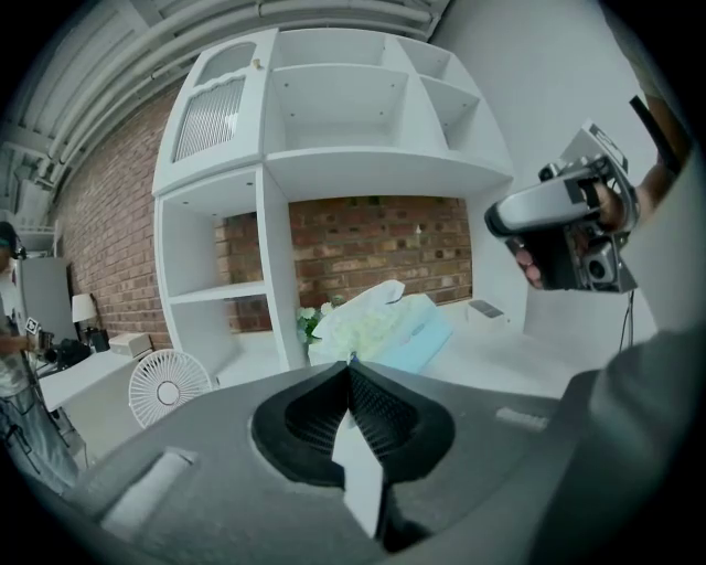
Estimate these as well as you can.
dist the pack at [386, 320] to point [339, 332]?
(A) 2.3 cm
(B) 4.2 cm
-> B
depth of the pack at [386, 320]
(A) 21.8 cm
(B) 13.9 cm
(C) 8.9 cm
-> B
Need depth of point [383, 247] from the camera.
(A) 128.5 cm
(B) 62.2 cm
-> B
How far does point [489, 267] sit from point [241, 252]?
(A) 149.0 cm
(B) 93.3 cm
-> B
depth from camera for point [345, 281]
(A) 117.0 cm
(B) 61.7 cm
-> B
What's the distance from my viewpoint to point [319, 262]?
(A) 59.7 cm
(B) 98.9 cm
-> A
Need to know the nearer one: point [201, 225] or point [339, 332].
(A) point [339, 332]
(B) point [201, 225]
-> A
